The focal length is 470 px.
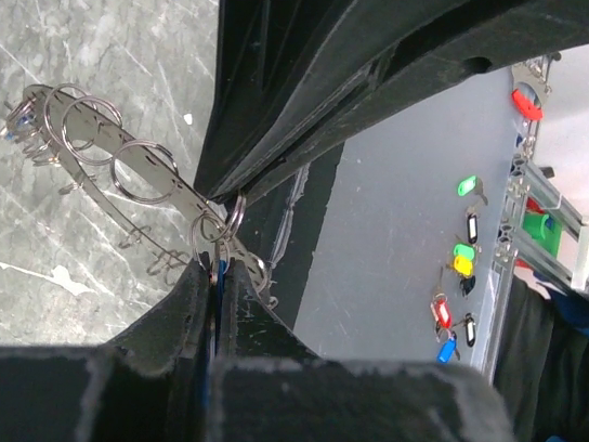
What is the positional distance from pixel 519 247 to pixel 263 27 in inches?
32.28

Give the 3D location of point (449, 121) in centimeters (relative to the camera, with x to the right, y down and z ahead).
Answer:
(22.6, -14.6, 71.0)

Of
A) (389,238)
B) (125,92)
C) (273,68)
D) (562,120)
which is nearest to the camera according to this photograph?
(273,68)

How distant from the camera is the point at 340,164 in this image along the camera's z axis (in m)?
0.55

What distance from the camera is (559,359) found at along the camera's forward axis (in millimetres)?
969

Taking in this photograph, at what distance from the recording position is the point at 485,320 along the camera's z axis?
2.571 ft

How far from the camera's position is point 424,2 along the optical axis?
8.9 centimetres

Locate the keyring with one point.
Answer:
(108, 159)

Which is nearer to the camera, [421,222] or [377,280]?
[377,280]

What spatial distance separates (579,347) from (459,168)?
1.642 ft

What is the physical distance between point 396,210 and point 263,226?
22.1 cm

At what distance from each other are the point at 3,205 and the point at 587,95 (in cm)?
160.7

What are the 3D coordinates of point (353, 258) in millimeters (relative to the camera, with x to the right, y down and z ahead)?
(69, 44, 571)

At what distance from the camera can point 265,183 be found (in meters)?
0.14

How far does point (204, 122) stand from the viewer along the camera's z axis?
0.43 m

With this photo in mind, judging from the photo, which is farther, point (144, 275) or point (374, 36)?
point (144, 275)

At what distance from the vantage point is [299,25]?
0.12 m

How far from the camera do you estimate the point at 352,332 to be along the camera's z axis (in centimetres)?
57.4
